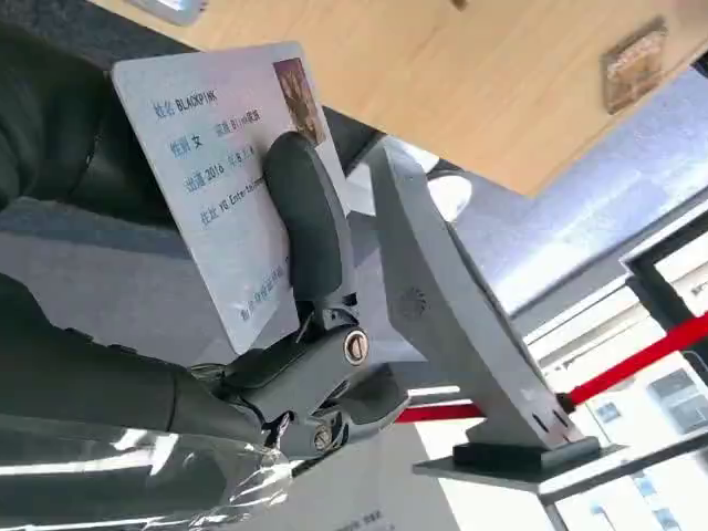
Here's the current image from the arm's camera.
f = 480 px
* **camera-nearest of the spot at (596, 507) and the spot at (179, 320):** The spot at (179, 320)
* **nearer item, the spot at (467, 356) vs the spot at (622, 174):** The spot at (467, 356)
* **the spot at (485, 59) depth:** 39.8 cm
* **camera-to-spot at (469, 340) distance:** 119.0 cm
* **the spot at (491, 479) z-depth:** 98.7 cm
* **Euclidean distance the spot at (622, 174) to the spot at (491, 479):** 193.5 cm
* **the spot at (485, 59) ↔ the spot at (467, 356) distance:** 90.0 cm
